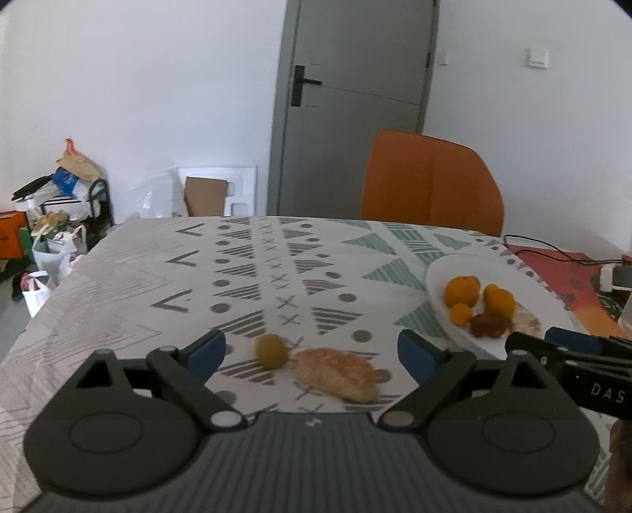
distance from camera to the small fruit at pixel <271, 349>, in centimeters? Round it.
22 cm

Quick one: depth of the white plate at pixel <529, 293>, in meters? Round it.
0.31 m

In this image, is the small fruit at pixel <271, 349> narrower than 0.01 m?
no

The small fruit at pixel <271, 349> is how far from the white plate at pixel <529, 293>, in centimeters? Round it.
33 cm

